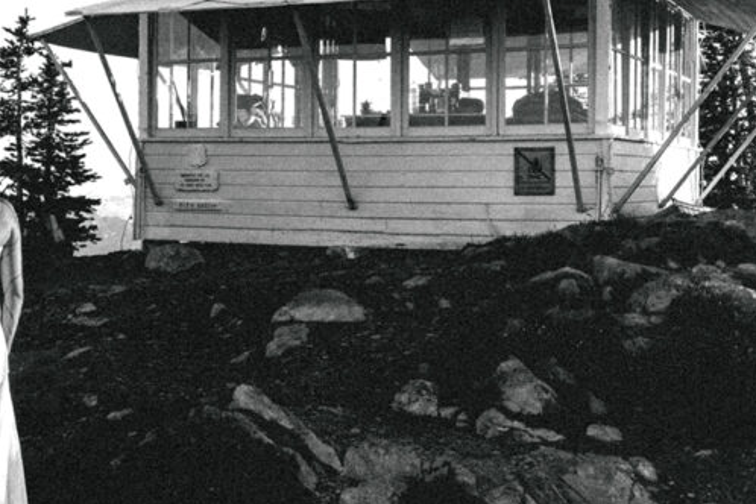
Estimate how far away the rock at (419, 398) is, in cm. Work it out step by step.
Edges: (391, 403), (440, 403)
Physical size ≈ 35.2 cm
Size in the image = 440 − 391 = 49 px
Focal length ≈ 1090 px
Distance = focal length × physical size ÷ size in the image = 1090 × 35.2 ÷ 49 = 783.0 cm
